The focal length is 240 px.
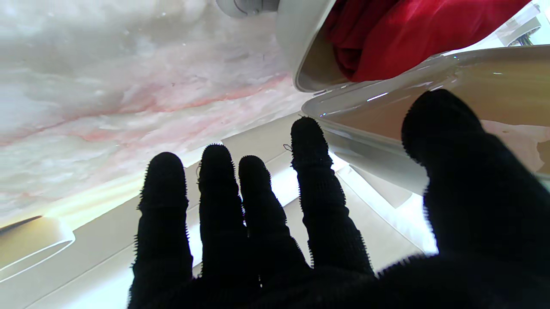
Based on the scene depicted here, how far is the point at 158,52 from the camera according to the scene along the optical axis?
6.95 inches

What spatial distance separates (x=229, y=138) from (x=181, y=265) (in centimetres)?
35.8

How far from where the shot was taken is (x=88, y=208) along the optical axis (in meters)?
0.359

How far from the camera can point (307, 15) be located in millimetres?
124

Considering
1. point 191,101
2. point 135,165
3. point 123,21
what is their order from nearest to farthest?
point 123,21, point 191,101, point 135,165

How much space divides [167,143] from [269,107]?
0.529 feet

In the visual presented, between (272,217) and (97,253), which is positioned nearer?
(272,217)

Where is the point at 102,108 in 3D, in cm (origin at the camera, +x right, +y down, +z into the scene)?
(-15.3, -4.0, 20.5)

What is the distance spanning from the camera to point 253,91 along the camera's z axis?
1.001 ft

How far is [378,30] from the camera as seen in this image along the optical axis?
151 mm

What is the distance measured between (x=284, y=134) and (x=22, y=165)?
36.6cm

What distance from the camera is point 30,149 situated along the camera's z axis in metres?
0.210

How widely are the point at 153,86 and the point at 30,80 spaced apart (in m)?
0.078

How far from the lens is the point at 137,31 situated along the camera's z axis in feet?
0.502

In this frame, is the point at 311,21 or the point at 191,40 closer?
the point at 311,21

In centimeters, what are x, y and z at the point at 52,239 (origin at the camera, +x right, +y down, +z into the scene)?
(-31.7, 12.0, 32.6)

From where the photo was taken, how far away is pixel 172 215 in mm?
99
